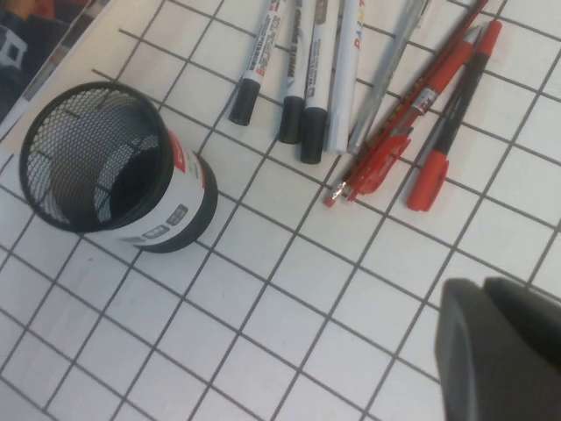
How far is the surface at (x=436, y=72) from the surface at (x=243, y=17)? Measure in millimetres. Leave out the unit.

154

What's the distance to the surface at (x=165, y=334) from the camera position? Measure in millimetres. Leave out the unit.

372

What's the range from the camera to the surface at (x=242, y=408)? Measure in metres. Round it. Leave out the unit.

0.35

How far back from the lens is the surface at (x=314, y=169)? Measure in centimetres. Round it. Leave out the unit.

37

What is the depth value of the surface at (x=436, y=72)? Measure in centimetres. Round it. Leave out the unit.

36

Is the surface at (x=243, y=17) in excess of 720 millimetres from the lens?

No

